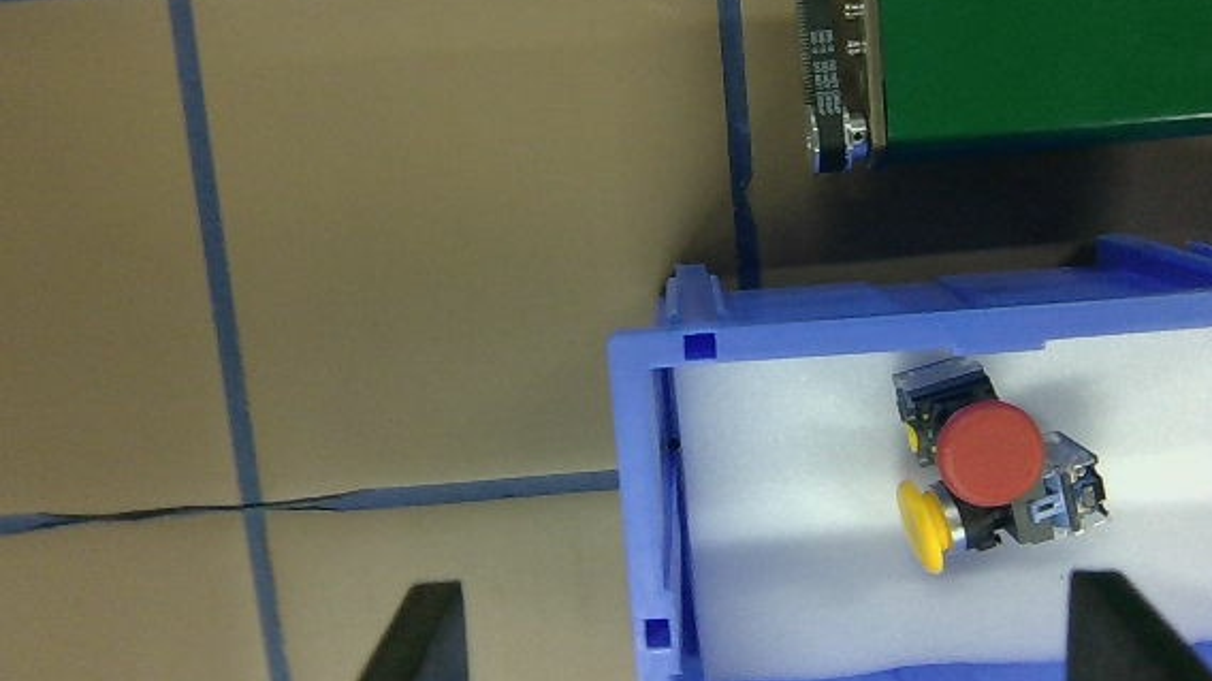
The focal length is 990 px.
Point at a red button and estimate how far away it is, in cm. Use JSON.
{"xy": [989, 460], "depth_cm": 35.8}
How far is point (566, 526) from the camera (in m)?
0.460
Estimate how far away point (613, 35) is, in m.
0.436
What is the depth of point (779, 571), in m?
0.434
